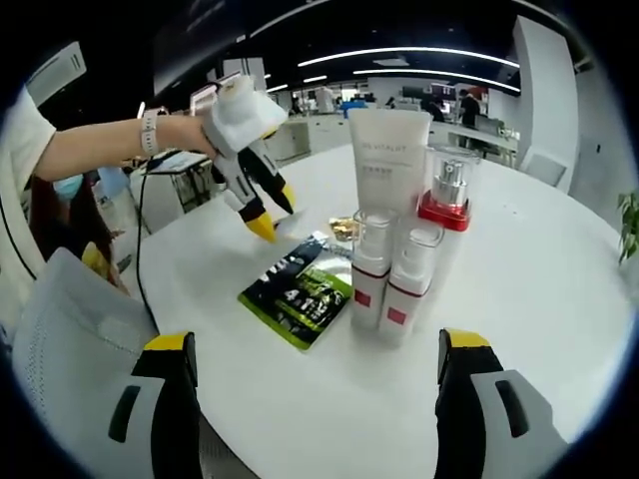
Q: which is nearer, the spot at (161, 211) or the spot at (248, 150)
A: The spot at (248, 150).
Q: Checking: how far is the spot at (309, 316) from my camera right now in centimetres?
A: 21.3 centimetres.
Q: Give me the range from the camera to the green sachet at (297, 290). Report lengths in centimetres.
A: 24.3 centimetres.
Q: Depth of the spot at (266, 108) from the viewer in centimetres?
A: 18.7 centimetres.
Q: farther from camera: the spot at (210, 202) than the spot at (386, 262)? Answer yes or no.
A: Yes.
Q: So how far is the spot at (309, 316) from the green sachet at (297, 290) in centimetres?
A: 4.0 centimetres.
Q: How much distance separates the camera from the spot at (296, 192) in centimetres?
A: 49.7 centimetres.
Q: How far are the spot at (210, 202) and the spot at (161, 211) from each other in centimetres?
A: 137.3 centimetres.
